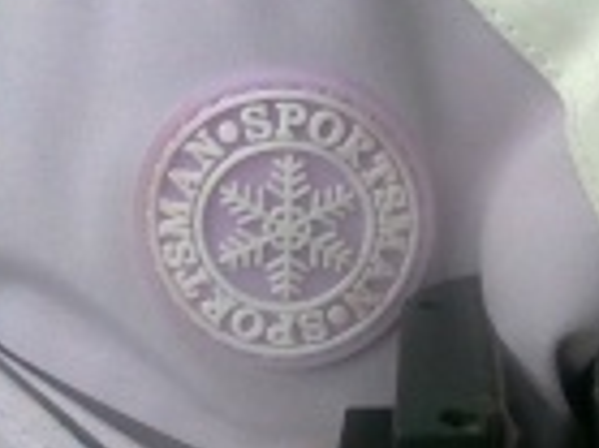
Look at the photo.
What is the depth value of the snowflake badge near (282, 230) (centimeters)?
9.2 cm.

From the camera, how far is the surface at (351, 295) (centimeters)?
9.4 cm.

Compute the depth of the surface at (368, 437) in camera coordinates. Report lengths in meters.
0.087 m.

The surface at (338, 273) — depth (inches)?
3.7 in.

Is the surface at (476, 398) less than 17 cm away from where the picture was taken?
Yes.

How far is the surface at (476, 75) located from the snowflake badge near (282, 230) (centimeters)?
2.4 cm.

